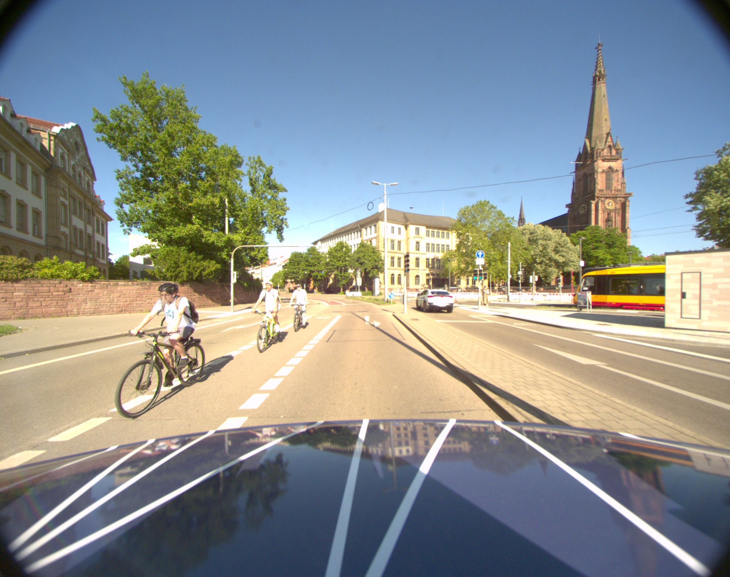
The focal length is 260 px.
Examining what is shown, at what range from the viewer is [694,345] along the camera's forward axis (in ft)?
24.0

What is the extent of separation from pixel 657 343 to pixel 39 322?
86.9 feet

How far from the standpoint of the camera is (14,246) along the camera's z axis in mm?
22915

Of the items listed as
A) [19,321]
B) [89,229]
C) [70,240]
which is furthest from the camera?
[89,229]

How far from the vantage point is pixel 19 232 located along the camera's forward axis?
23752 millimetres

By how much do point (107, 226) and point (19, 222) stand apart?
104ft

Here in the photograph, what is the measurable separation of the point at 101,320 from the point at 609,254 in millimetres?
92297

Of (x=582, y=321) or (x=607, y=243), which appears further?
(x=607, y=243)

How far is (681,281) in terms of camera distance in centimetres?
935

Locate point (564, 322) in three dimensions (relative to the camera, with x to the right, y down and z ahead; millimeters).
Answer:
(9784, 1515, 12662)

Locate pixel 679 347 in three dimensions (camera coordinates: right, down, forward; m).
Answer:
(9.01, 1.60, 7.38)

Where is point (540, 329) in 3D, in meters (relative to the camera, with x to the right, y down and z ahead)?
(7.32, 1.60, 10.76)

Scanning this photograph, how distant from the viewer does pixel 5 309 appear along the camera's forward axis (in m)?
13.3

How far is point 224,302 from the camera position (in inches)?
1006

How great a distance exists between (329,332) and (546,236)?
67414 mm

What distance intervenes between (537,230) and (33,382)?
6760 centimetres

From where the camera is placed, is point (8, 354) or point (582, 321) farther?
point (582, 321)

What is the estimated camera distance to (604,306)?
19733 mm

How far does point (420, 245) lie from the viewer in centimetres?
7069

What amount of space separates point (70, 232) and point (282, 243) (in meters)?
29.6

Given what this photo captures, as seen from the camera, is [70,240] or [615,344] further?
[70,240]

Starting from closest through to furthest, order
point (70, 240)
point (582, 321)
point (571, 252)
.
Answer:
point (582, 321)
point (70, 240)
point (571, 252)

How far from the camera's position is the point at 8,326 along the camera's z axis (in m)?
12.2
